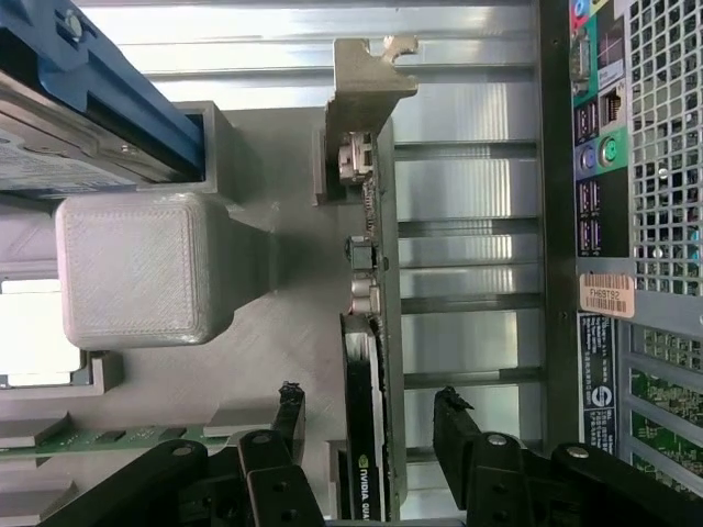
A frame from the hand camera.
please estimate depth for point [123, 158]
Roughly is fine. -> Point [123, 158] sits about 0.14 m away.
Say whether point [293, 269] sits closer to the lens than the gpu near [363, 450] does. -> no
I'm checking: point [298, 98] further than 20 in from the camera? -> no
